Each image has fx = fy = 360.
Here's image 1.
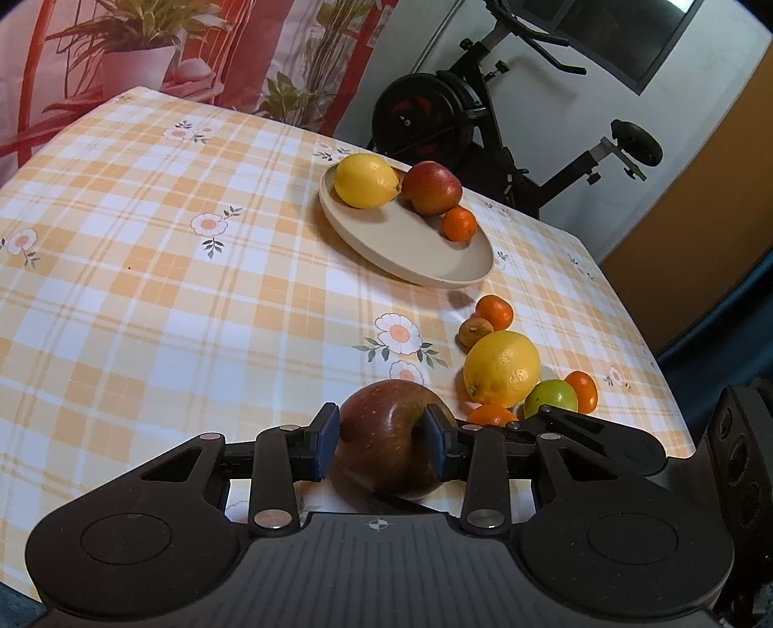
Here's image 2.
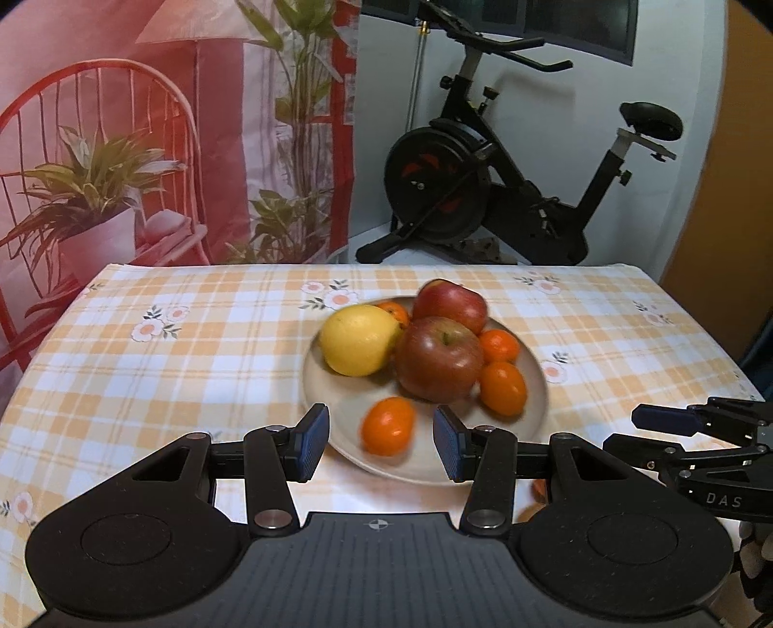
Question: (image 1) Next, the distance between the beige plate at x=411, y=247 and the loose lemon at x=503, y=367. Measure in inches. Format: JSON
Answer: {"result_in": 6.6}

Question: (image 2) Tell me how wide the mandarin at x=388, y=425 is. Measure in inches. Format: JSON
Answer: {"result_in": 1.3}

